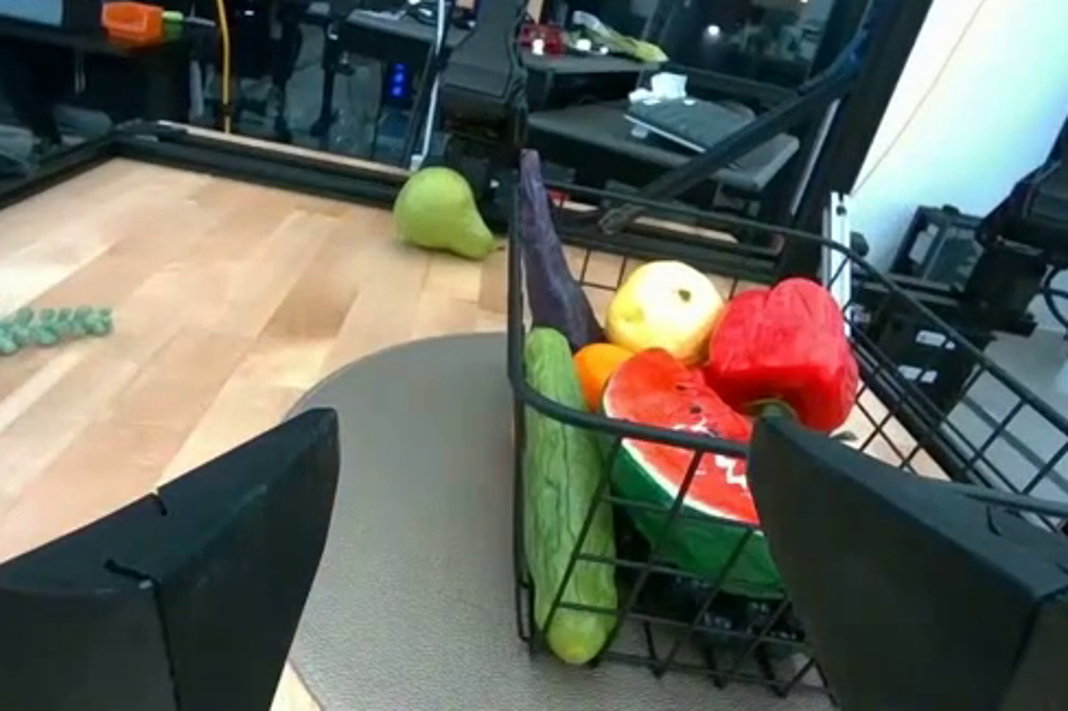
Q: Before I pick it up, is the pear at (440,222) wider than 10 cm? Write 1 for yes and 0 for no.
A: 0
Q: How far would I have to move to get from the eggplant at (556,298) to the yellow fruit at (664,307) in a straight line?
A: approximately 6.5 cm
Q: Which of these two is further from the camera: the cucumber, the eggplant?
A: the eggplant
